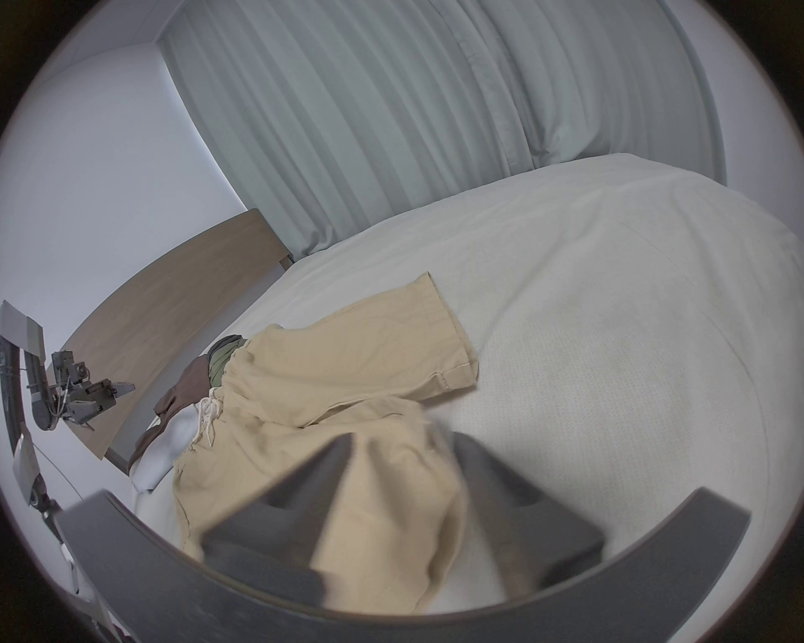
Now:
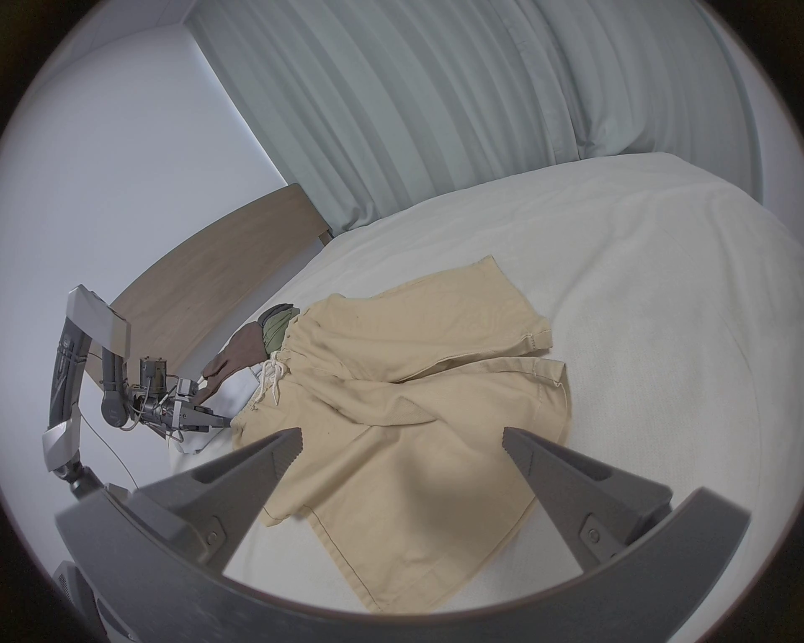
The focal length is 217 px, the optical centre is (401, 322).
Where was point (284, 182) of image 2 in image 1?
[243, 208]
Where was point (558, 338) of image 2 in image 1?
[489, 369]
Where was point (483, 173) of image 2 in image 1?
[438, 190]
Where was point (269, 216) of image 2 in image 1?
[227, 243]
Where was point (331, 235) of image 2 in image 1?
[291, 260]
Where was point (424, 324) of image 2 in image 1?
[342, 357]
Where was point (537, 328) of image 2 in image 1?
[449, 363]
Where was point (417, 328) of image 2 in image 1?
[335, 362]
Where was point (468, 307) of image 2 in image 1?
[389, 336]
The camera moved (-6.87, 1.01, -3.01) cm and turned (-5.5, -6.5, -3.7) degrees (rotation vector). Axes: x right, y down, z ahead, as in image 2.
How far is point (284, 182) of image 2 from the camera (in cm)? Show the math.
Same point in image 1: (243, 208)
Lens distortion: too large to triangulate
Depth by eye ≈ 119.0 cm
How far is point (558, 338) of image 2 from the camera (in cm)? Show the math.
Same point in image 1: (489, 369)
Lens distortion: too large to triangulate
Depth by eye ≈ 18.1 cm
